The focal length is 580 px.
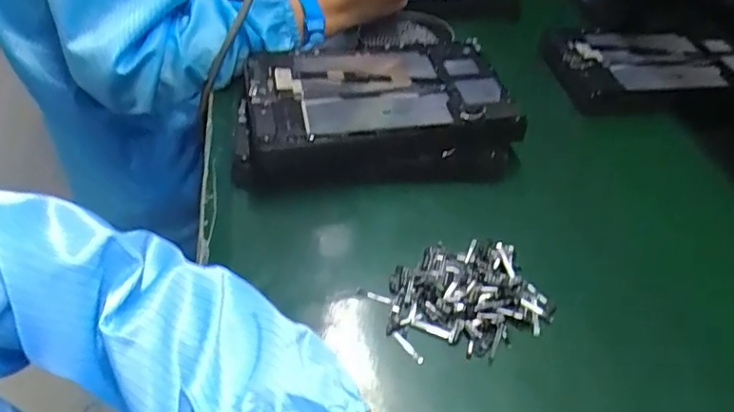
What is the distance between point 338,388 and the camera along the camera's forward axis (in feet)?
1.051

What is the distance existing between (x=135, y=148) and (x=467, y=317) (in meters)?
0.550

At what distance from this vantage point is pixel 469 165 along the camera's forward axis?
0.533 m

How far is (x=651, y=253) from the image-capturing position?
92.6cm

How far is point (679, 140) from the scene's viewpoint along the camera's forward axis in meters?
0.759

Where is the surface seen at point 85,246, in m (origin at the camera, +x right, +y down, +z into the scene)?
(-0.149, 0.021, 0.305)

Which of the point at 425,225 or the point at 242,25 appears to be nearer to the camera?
the point at 425,225

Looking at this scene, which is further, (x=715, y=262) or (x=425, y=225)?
(x=715, y=262)

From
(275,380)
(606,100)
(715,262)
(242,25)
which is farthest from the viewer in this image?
(715,262)

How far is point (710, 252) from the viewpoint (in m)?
0.908

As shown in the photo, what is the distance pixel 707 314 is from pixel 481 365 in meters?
0.772

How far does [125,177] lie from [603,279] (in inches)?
29.90

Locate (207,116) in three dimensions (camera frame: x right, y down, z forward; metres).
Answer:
(-0.167, -0.094, 0.606)

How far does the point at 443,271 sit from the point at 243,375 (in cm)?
18.4

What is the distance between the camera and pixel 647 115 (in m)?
0.706

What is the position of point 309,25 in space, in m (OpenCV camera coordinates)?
(-0.063, -0.198, 0.632)

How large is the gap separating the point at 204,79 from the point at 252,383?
39.7 centimetres

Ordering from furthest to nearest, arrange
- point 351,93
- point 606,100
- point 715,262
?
point 715,262, point 606,100, point 351,93

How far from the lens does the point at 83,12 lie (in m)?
0.563

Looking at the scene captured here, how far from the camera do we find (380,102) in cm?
53.9

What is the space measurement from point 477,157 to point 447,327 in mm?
184

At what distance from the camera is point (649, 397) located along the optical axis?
15.67 inches

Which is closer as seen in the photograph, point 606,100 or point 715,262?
point 606,100
